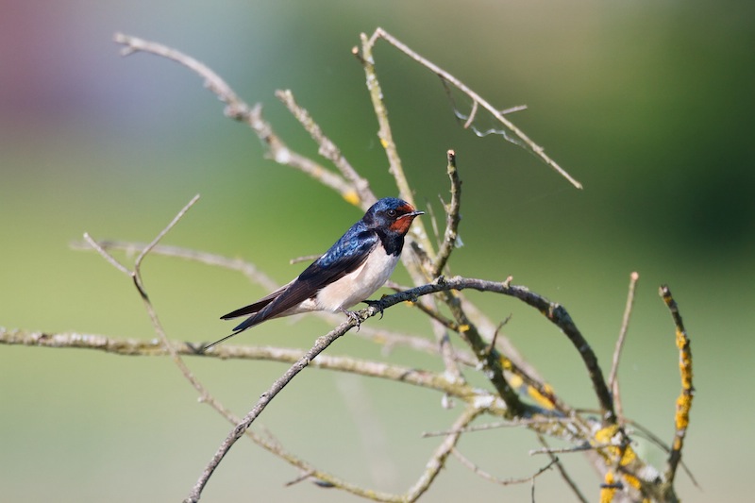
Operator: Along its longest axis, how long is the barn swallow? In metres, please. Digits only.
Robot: 0.165
